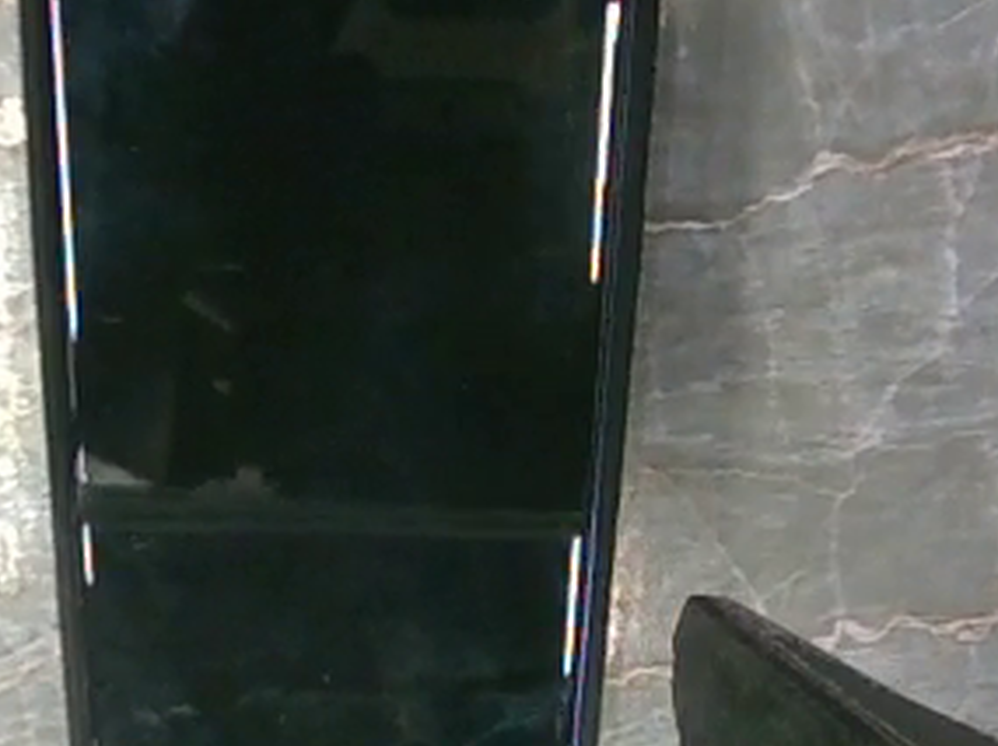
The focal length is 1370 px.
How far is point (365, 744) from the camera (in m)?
0.197
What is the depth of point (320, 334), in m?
0.177
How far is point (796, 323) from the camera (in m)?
0.180
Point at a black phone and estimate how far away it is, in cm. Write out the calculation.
Location: (337, 330)
Edge pixels: (40, 334), (635, 334)
Size in pixels = 635 − 40 = 595 px
True size ≈ 7.6 cm
Depth = focal length × true size / size in pixels = 1370 × 7.6 / 595 = 17.5 cm
